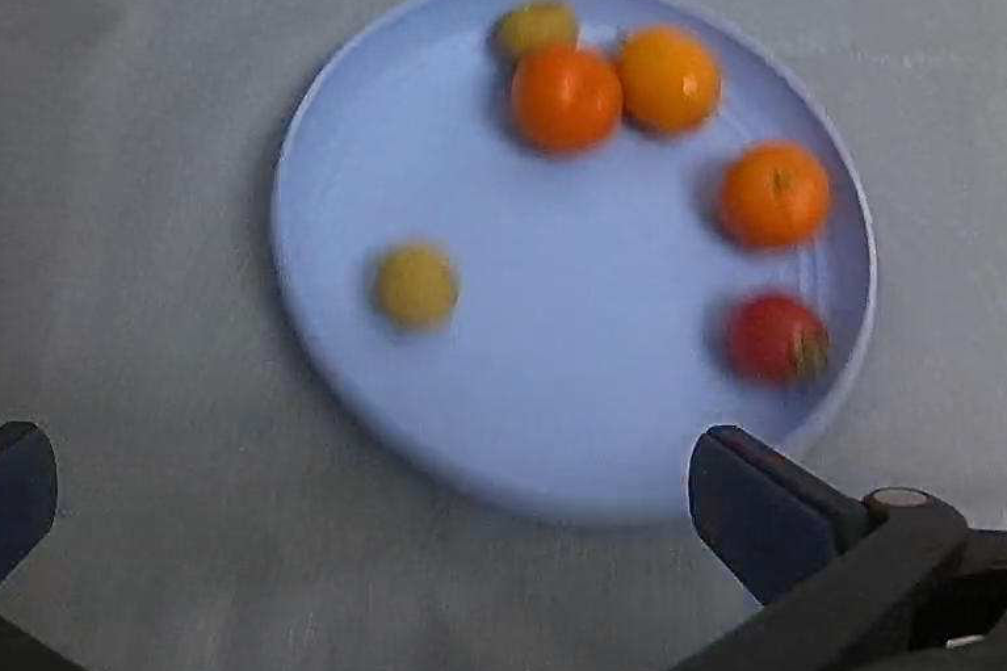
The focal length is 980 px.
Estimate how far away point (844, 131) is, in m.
0.344
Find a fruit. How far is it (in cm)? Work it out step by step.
Position in the image: (562, 99)
Endpoints: (510, 101), (622, 101)
Span in pixels = 622 - 510 = 112 px
Actual span ≈ 3.8 cm
Depth = focal length · actual span / span in pixels = 980 · 3.8 / 112 = 33.2 cm
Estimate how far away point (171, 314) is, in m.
0.301
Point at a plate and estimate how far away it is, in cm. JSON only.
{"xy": [540, 451], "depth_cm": 27.8}
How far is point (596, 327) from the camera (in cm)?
30.0
